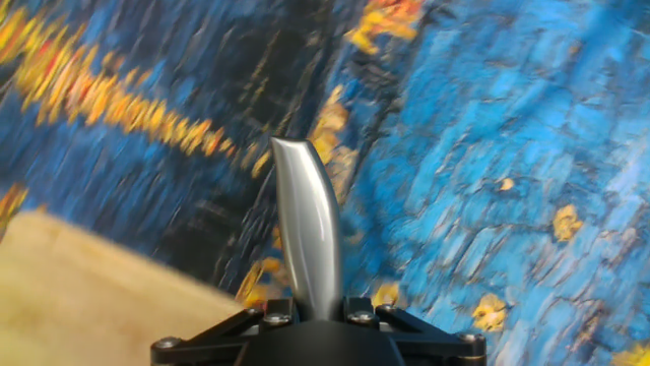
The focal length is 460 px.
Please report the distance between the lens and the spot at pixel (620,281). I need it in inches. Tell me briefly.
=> The depth of the spot at pixel (620,281) is 12.1 in.
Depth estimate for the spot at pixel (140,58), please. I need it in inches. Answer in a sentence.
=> From where the picture was taken, the spot at pixel (140,58) is about 12.0 in away.
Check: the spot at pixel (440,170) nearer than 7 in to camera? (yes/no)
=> No.
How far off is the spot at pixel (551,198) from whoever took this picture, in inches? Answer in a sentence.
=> From the viewpoint of this photo, the spot at pixel (551,198) is 12.0 in away.
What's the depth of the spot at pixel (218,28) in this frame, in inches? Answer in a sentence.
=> The camera is separated from the spot at pixel (218,28) by 11.9 in.
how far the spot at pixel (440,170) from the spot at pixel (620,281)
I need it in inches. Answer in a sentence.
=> A string stretched from the spot at pixel (440,170) to the spot at pixel (620,281) would measure 5.6 in.
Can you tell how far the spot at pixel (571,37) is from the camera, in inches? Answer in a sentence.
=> Measured from the camera, the spot at pixel (571,37) is 11.8 in away.
